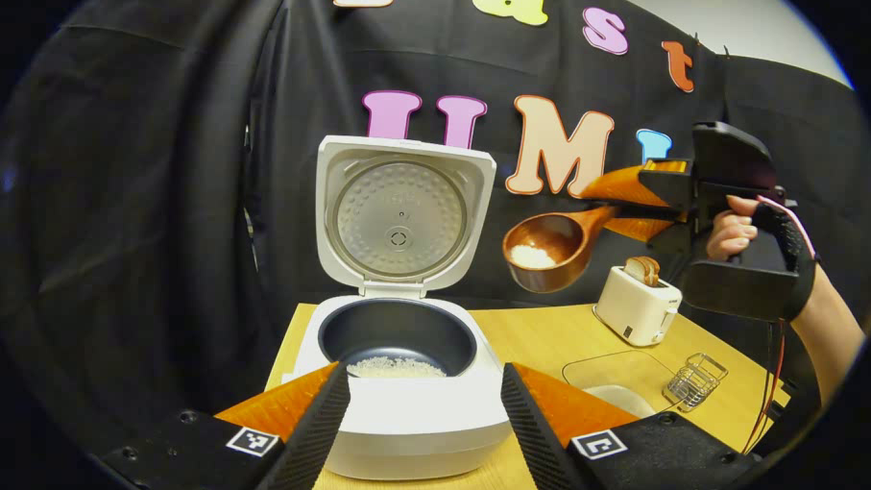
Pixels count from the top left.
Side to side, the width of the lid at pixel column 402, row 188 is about 22.5cm.
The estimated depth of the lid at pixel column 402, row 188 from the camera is 38.5cm.
